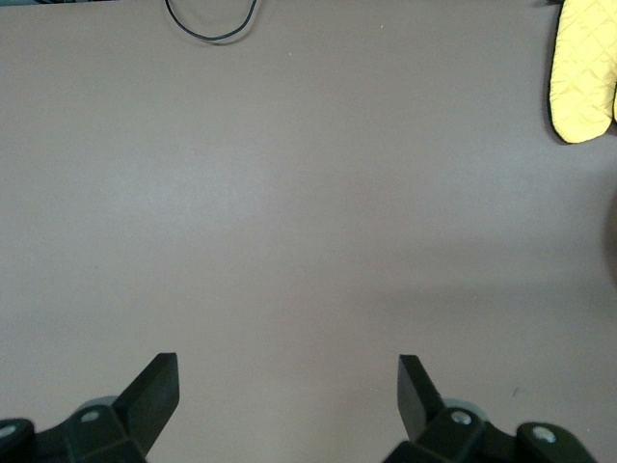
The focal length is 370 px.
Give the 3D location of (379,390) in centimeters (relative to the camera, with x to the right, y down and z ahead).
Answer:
(11.6, 26.5, 63.8)

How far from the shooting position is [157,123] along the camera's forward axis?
2.048 ft

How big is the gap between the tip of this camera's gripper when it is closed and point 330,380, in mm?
512

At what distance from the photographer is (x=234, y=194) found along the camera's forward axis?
0.626m

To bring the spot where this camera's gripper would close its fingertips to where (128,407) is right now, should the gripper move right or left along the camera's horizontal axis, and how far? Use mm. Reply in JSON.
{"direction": "left", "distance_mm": 46}

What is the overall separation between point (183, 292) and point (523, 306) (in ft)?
1.892

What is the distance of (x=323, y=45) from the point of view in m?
0.610

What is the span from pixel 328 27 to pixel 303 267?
1.305ft

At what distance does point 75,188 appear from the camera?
2.079 ft

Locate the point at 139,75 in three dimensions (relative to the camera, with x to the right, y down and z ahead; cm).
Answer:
(-28.9, -26.8, 62.1)

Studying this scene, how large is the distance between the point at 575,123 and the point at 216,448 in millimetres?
808

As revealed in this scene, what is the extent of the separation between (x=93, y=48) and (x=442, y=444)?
755 mm

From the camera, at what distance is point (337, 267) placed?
62.8cm

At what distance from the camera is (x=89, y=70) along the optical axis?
0.623 meters

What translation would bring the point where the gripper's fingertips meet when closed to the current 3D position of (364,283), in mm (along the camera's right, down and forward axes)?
(100, 17, 464)

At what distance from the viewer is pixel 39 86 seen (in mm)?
626

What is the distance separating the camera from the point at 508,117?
0.609 meters

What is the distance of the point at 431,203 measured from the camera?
2.029 feet

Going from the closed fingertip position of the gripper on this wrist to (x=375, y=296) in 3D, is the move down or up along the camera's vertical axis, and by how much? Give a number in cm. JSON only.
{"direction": "down", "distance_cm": 4.0}

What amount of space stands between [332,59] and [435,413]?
60.5 centimetres

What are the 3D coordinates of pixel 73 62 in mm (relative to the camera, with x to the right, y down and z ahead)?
(-400, -292, 623)

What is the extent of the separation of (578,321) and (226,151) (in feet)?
2.157
